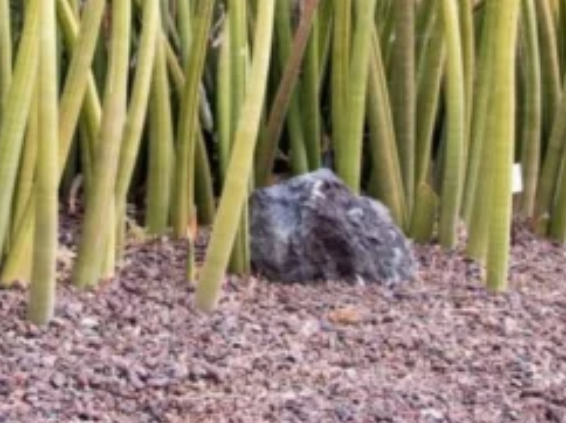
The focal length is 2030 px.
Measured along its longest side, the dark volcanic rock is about 1 ft.
